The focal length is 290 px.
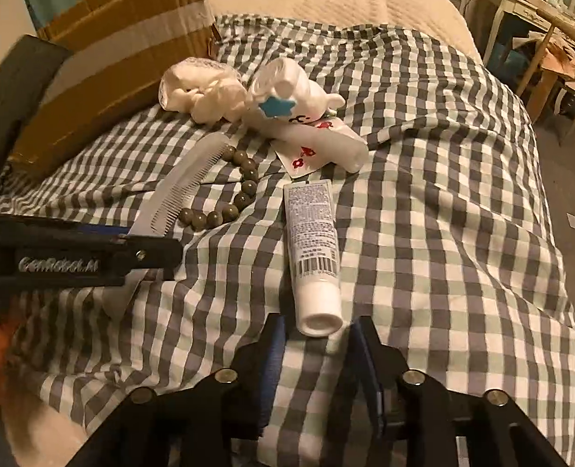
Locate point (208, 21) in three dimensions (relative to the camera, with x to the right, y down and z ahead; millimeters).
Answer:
(-83, -206, 214)

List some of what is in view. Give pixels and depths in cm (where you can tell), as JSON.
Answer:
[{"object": "flowered card", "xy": [301, 156], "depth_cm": 21.5}, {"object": "cardboard box", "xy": [125, 31]}, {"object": "blue star", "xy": [277, 107], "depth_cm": 19.8}, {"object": "crumpled white cloth", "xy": [199, 91], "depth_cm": 24.2}, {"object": "white cream tube", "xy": [313, 239], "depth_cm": 14.1}, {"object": "comb", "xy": [181, 179], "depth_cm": 20.8}]

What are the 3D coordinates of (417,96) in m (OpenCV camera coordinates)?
(0.112, -0.124, 0.215)

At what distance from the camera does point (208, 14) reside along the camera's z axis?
0.208m

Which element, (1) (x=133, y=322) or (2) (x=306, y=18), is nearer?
(1) (x=133, y=322)

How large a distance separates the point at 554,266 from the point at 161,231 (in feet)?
0.869

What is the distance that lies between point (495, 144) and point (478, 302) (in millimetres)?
150

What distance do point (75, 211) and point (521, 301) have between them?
0.346 metres

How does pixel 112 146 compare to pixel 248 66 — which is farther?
pixel 248 66

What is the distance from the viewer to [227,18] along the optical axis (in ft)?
1.104

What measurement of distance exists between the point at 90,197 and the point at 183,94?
0.126 m

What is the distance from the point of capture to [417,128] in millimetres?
194

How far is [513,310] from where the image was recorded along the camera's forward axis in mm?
110

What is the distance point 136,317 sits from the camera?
161 millimetres

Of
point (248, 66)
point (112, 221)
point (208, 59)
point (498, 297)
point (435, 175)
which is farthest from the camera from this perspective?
point (248, 66)

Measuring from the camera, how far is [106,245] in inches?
4.40

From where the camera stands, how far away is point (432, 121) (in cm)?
18.4

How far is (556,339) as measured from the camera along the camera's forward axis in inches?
3.84
